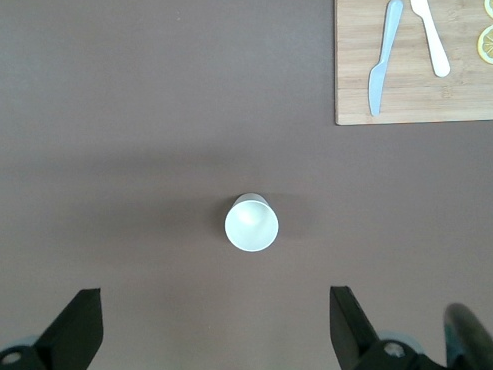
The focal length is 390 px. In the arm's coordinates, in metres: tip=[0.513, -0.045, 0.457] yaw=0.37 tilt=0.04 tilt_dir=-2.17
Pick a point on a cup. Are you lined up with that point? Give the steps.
Cup: pixel (251, 220)
Where the gripper would land: (241, 149)
Gap right in the image ≈ 0.015 m
Gap up in the image ≈ -0.099 m
Image right, in the arm's axes = (cos(yaw), sin(yaw)) = (cos(0.37), sin(0.37)) = (0.932, 0.362)
Image up, in the arm's axes = (-sin(yaw), cos(yaw)) = (-0.362, 0.932)
Move = gap right × image right + gap up × image up = 0.015 × (0.932, 0.362) + (-0.099) × (-0.362, 0.932) = (0.050, -0.087) m
Target = tip + move = (0.513, -0.045) + (0.050, -0.087) = (0.563, -0.132) m
Length of the move = √(0.050² + (-0.087)²) = 0.100 m
Lined up (within 0.02 m)? 0.100 ≥ 0.02, so no
